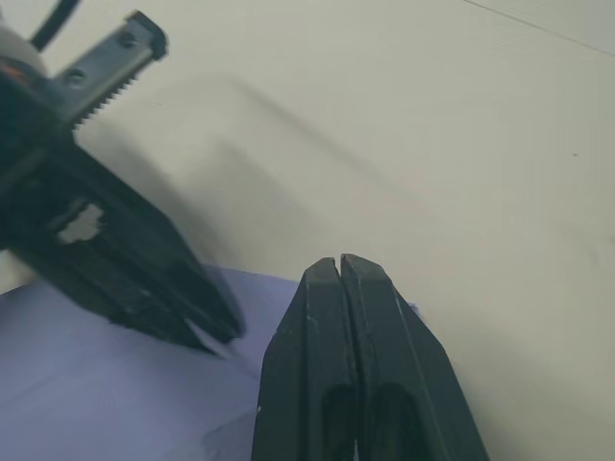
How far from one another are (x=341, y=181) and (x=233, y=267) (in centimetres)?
5.5

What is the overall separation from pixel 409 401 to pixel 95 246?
0.300 feet

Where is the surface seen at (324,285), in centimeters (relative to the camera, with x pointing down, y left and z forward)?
(1.2, -0.3, 7.7)

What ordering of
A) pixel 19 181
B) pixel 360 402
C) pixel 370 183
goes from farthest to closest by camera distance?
pixel 370 183 → pixel 19 181 → pixel 360 402

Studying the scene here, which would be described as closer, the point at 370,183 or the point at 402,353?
the point at 402,353

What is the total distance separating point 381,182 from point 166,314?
9.1 centimetres

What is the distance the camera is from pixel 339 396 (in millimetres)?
59

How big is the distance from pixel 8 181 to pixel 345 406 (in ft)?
0.31

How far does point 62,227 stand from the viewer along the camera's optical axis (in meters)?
0.10

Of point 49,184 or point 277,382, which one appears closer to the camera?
point 277,382

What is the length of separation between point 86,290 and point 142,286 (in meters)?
0.02

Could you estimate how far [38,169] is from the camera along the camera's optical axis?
0.10m

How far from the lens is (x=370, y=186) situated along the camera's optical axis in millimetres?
147

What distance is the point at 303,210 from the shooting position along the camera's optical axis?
14.4 centimetres

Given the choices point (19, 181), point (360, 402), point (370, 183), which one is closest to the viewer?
point (360, 402)

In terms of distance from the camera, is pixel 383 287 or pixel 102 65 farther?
pixel 102 65

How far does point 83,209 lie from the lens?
0.339 ft

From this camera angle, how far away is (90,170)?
0.347 feet

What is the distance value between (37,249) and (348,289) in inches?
3.39

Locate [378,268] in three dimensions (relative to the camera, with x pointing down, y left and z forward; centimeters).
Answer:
(0.9, -1.6, 8.3)

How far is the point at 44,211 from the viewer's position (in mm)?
98

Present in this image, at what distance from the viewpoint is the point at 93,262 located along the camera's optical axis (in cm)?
10.6

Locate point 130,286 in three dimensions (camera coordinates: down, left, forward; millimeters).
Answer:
(16, 50, 105)
